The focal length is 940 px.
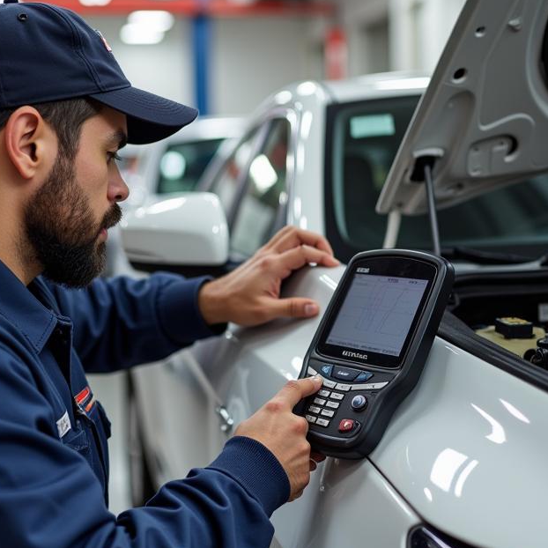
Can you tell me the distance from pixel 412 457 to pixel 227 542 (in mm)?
217

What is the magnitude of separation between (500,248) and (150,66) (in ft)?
57.2

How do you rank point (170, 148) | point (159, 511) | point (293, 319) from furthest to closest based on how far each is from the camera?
point (170, 148) → point (293, 319) → point (159, 511)

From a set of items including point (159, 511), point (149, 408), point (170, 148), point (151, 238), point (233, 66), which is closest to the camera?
point (159, 511)

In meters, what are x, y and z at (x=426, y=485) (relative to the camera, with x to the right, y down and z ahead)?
(0.15, 0.21, 0.94)

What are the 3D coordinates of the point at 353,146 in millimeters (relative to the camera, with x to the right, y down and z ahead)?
(172, -275, 2080)

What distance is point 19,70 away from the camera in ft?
3.70

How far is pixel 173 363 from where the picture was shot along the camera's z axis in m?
2.19

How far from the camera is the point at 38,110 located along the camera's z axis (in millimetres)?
1131

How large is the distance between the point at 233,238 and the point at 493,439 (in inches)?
59.5

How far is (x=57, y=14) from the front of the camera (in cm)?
118

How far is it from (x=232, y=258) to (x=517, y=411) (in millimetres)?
1100

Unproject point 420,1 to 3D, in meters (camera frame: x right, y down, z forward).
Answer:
(1.94, -3.63, 12.93)

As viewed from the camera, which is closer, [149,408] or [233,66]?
[149,408]

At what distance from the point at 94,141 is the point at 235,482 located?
0.46 m

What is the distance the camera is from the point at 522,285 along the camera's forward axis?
165 centimetres

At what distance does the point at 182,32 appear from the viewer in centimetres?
1858

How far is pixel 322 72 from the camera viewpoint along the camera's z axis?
17.9m

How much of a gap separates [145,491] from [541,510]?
7.70 ft

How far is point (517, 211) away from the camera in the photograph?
2163 mm

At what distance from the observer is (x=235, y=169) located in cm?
276

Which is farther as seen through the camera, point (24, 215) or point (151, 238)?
point (151, 238)

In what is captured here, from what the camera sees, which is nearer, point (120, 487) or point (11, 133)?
point (11, 133)
